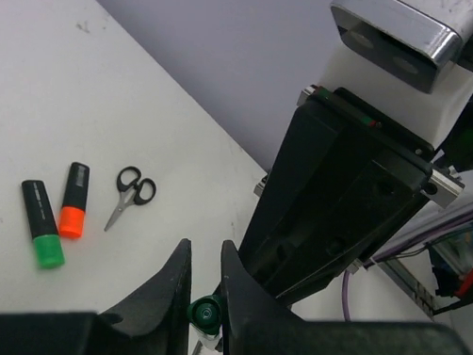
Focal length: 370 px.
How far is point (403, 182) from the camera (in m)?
0.135
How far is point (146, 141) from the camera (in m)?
0.588
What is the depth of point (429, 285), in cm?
105.3
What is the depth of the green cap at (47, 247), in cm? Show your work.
Physical size ≈ 3.5 cm
Edges: (45, 235), (52, 267)
Size in pixels = √((52 − 45)² + (267 − 235)²) = 33 px
Distance = focal length × physical size ÷ size in pixels = 370 × 3.5 ÷ 33 = 39.2 cm
